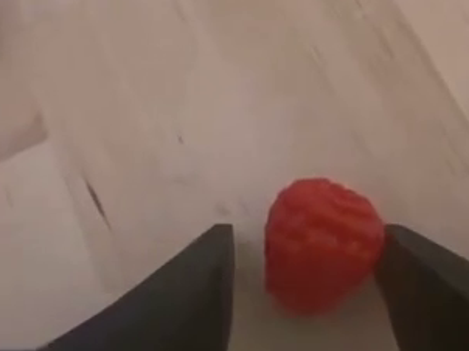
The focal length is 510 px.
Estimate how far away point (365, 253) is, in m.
0.098
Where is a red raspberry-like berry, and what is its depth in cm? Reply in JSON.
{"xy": [320, 241], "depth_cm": 9.7}
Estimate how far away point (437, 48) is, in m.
0.126
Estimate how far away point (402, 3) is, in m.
0.130
